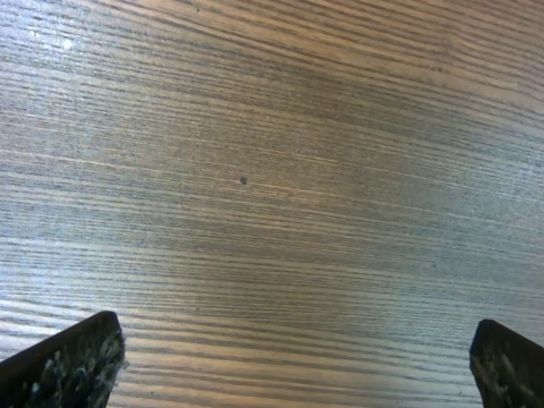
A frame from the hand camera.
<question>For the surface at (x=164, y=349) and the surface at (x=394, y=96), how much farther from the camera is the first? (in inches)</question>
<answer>1.0</answer>
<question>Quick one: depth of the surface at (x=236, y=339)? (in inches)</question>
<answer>7.1</answer>
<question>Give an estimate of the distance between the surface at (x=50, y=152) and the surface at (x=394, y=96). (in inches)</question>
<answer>5.5</answer>
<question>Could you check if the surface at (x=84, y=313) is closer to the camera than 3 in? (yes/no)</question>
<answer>No</answer>
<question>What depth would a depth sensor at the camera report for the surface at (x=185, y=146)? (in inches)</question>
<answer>6.0</answer>
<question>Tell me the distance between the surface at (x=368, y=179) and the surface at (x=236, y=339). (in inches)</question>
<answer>3.9</answer>
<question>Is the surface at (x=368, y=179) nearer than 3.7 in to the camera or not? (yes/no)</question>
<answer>No</answer>
